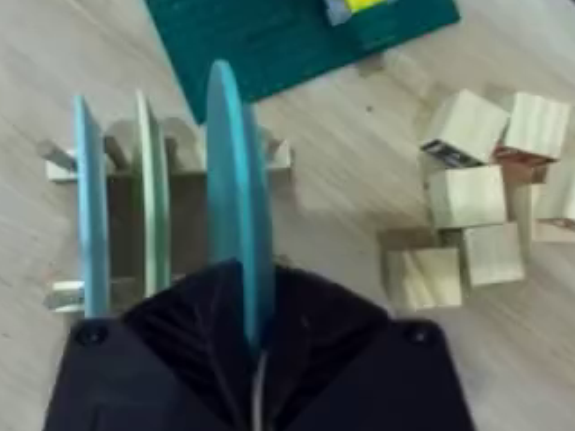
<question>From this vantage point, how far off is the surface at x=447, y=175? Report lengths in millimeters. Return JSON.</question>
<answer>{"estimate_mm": 346}</answer>
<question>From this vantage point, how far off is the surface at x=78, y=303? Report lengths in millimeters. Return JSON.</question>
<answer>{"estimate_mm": 332}</answer>
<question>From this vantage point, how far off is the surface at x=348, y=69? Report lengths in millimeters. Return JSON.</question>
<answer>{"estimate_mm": 373}</answer>
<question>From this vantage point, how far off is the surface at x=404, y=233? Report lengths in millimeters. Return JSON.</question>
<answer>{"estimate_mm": 372}</answer>
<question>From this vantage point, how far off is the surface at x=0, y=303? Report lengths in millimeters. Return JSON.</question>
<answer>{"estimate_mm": 340}</answer>
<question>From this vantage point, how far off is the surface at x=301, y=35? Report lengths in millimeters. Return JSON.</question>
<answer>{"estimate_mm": 368}</answer>
